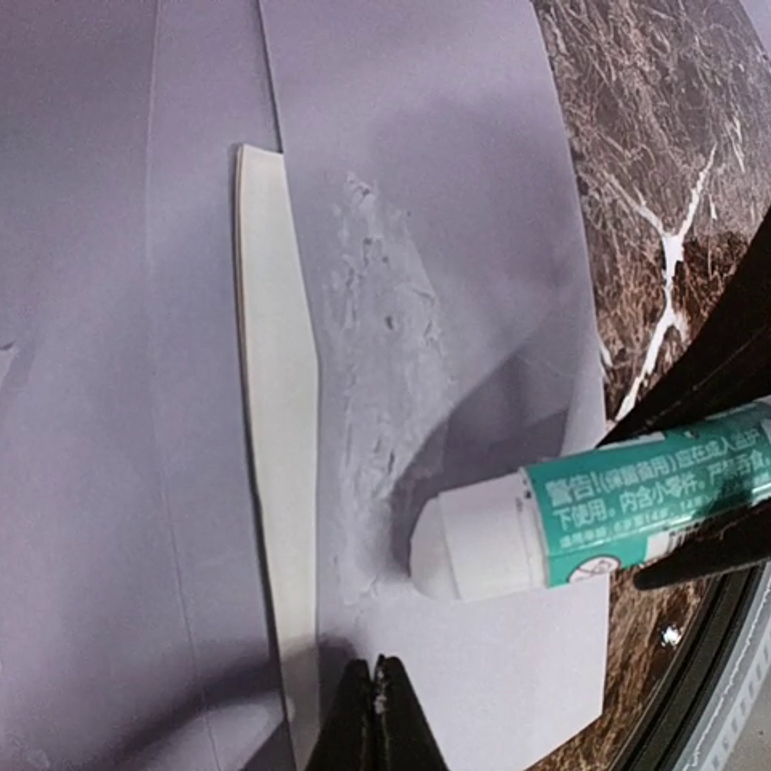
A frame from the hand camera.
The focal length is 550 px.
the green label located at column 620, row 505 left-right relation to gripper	Right
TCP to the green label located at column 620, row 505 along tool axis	0.5 cm
